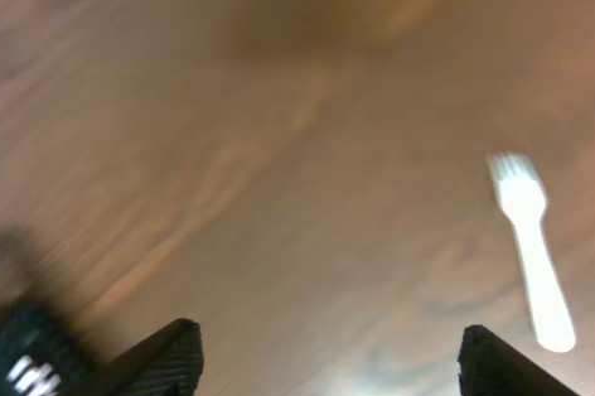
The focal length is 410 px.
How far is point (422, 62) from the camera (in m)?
0.345
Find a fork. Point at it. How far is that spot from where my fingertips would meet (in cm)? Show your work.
Where the fingertips would meet: pixel (326, 354), depth ~ 9.5 cm
Fork: pixel (517, 184), depth ~ 33.0 cm
Ahead = object depth - fingertip depth = 33.0 - 9.5 = 23.5 cm
Right of the fingertips ~ 15.4 cm
Down from the fingertips ~ -5.0 cm
Distance = sqrt(ahead**2 + right**2 + down**2) = sqrt(23.5**2 + 15.4**2 + (-5.0)**2) = 28.5 cm
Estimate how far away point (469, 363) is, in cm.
9.1
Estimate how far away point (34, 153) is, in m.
0.394
